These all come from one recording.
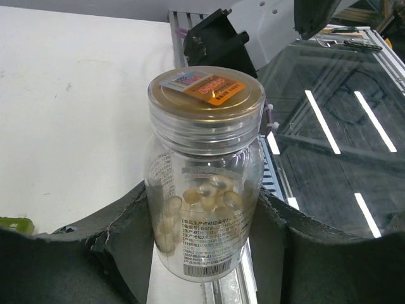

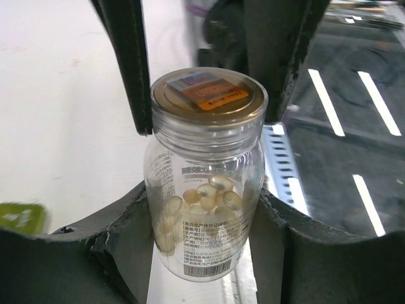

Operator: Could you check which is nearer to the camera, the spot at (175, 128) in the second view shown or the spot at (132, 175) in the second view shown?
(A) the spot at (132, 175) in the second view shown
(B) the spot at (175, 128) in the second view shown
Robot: (B) the spot at (175, 128) in the second view shown
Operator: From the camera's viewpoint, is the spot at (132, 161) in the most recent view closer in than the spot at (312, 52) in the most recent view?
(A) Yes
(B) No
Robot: (A) Yes
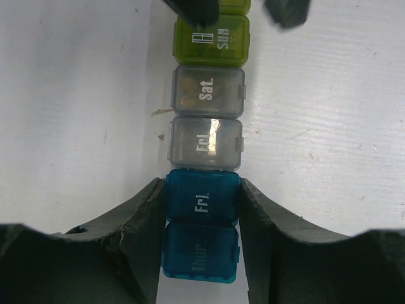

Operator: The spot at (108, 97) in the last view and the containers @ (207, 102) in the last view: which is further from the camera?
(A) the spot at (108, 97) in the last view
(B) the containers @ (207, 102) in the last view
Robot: (A) the spot at (108, 97) in the last view
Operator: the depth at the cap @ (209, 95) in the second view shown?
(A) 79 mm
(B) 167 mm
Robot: (A) 79 mm
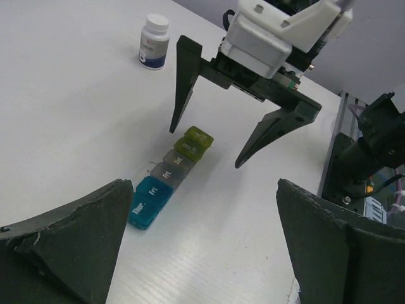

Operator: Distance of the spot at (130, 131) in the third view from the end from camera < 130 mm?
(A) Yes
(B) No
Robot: (B) No
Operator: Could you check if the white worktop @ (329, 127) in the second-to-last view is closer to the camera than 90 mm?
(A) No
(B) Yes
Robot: (A) No
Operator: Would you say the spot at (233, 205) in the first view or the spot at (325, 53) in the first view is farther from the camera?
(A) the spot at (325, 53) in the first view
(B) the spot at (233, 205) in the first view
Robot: (A) the spot at (325, 53) in the first view
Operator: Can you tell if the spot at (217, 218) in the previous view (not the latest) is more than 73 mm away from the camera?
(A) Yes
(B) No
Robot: (A) Yes
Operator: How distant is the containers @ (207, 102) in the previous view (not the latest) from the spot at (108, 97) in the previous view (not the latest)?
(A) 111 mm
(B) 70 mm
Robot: (B) 70 mm
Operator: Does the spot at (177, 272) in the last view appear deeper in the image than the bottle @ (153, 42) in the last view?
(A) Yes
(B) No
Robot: (B) No
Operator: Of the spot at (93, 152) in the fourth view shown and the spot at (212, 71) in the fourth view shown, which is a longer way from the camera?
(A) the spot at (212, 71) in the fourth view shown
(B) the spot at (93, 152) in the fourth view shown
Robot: (B) the spot at (93, 152) in the fourth view shown
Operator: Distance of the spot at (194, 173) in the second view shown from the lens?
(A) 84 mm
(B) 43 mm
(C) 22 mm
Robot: (A) 84 mm
